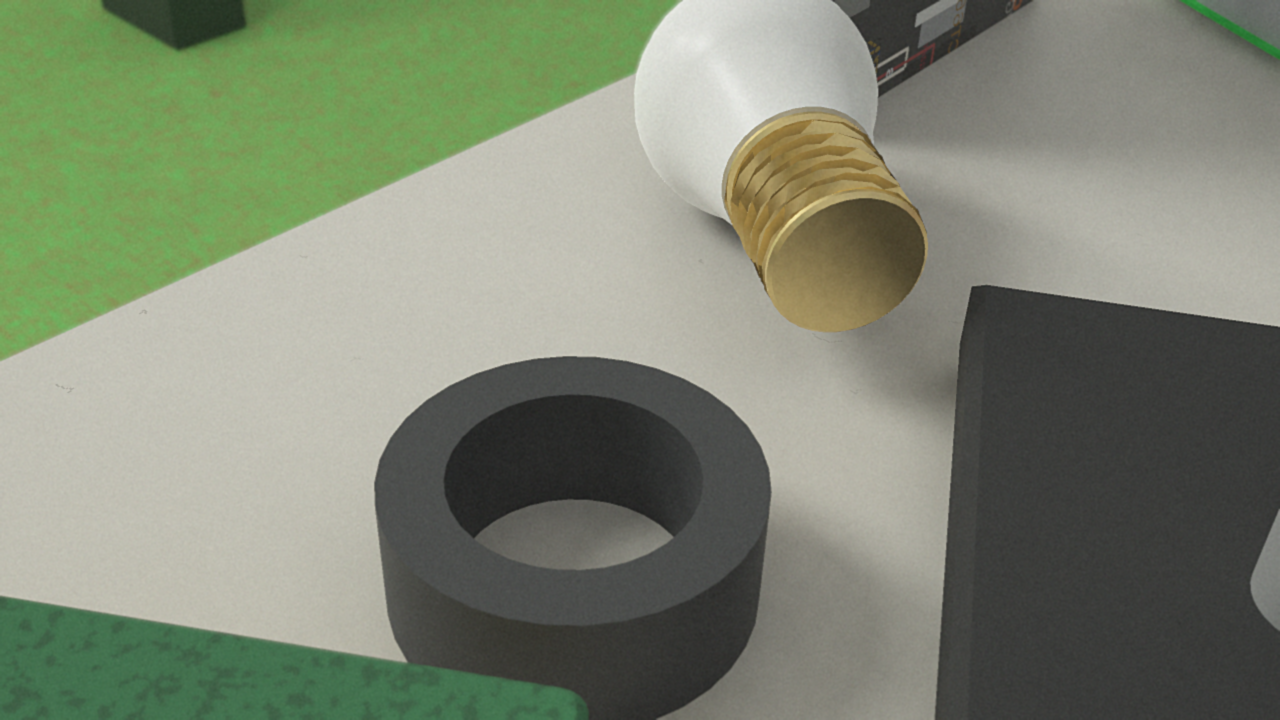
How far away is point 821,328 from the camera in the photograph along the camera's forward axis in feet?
0.704

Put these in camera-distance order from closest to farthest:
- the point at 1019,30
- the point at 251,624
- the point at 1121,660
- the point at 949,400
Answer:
the point at 1121,660, the point at 251,624, the point at 949,400, the point at 1019,30

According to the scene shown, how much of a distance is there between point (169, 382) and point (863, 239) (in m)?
0.108

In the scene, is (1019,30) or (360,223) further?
(1019,30)

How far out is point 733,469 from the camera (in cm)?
17.6

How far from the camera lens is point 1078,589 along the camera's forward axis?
165 millimetres

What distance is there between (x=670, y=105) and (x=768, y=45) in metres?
0.019

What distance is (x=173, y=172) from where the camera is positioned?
165.6cm

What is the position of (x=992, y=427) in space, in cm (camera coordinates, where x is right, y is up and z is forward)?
(4.7, -0.9, 18.8)

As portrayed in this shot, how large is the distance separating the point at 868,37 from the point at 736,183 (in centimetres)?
7.9

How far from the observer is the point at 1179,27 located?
0.333m

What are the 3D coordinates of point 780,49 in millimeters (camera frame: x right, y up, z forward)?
(23, 50, 229)

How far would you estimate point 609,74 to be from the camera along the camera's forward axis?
1.892 m

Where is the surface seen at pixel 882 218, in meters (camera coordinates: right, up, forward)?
(0.035, 0.021, 0.204)

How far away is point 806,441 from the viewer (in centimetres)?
21.0

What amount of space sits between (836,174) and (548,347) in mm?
54

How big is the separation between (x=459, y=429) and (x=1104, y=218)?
0.142 metres

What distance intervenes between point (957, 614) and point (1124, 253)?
0.114m

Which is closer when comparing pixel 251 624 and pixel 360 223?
pixel 251 624

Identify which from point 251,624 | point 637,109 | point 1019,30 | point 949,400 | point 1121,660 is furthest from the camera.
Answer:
point 1019,30

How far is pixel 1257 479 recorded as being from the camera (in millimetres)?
181

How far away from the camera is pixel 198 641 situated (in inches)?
5.04
